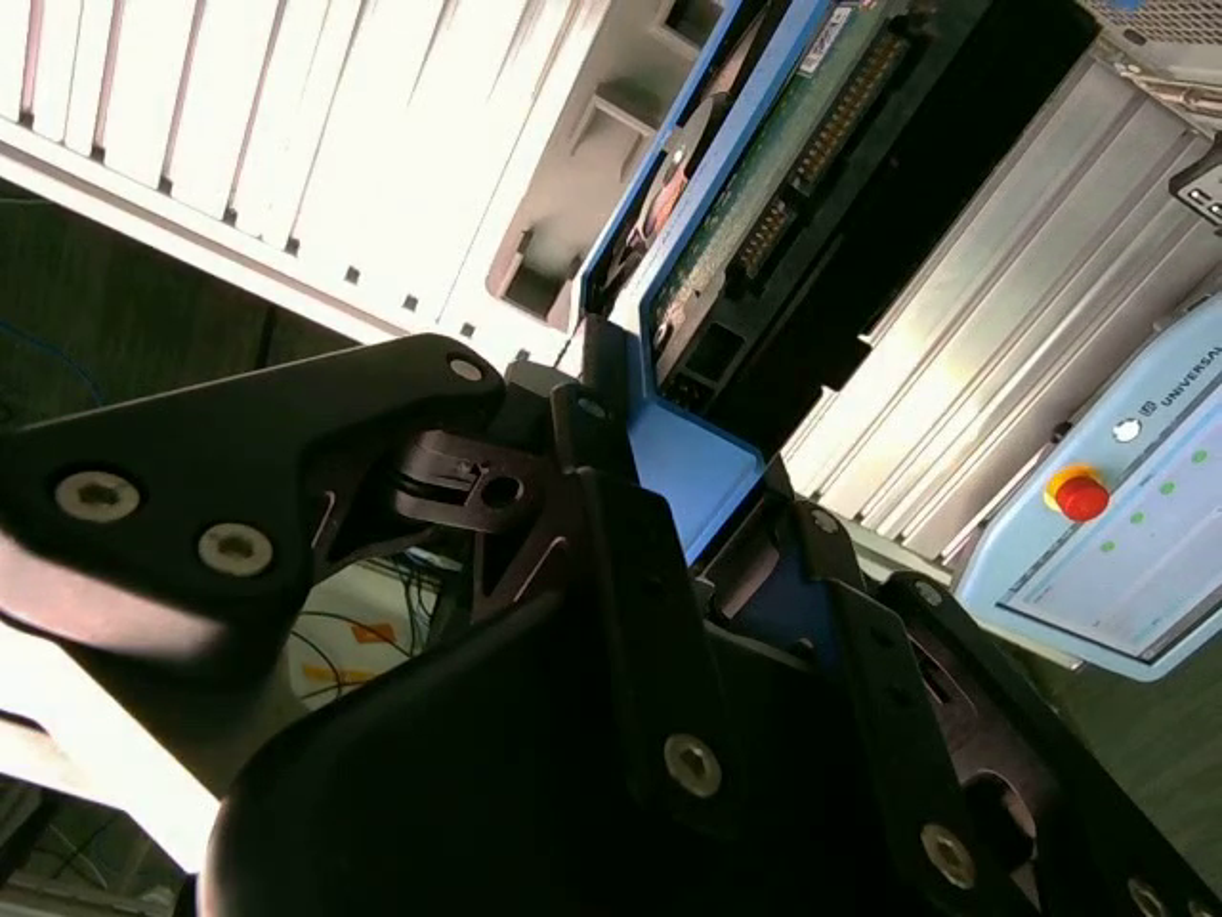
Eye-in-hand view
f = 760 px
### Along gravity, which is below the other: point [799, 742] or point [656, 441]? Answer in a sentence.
It's point [656, 441].

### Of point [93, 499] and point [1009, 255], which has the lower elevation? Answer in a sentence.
It's point [1009, 255].

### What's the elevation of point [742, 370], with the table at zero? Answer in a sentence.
Its height is 34 centimetres.

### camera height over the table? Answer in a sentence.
The camera is at 46 centimetres.

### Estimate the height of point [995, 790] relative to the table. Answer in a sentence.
It's 40 centimetres up.

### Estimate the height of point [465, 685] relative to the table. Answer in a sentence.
Its height is 42 centimetres.

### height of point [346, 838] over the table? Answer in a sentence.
It's 43 centimetres up.

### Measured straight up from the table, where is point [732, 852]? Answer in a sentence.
It's 43 centimetres up.

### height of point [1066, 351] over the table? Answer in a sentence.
Its height is 0 centimetres.

